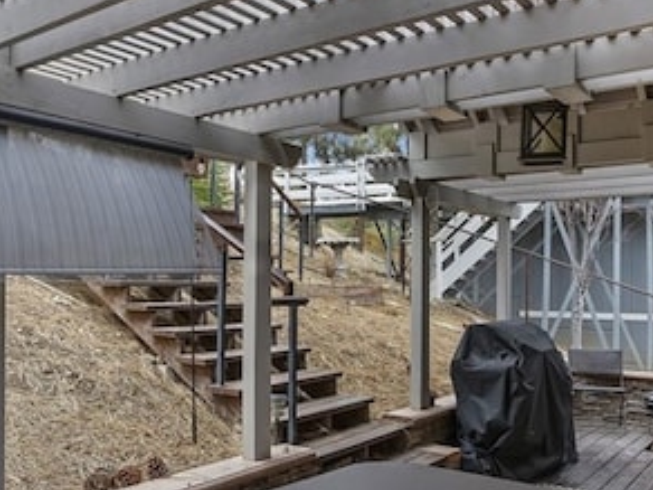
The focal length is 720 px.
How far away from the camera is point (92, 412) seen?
4.51 m

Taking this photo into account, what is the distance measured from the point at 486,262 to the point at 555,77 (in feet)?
31.6

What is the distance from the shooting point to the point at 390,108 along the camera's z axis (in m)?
4.09

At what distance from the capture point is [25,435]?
160 inches

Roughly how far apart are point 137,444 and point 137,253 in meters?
1.60

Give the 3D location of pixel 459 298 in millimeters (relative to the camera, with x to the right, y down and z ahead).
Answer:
(2280, 949, 12824)

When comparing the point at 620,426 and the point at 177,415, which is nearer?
the point at 177,415

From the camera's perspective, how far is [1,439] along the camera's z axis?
3058 millimetres

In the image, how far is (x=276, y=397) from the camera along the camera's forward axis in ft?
17.3

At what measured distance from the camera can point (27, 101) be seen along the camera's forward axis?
3.16 metres

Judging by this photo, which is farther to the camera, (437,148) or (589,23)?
(437,148)

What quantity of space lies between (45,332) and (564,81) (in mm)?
3823

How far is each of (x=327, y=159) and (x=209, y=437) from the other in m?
9.15

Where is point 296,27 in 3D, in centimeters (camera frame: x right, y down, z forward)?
(-13, -89, 303)

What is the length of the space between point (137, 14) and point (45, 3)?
333mm

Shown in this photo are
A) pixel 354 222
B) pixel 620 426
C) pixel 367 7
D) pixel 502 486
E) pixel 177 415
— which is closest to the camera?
pixel 502 486

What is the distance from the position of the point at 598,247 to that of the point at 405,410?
6944 mm

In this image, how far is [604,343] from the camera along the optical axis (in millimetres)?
11567

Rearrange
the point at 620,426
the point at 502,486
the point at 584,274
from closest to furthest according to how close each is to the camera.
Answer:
1. the point at 502,486
2. the point at 620,426
3. the point at 584,274

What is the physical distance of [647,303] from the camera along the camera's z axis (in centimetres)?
1131

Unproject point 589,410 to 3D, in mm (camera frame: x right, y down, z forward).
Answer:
(2934, 1876, 8380)

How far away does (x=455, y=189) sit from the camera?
272 inches

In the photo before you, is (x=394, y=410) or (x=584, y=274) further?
(x=584, y=274)
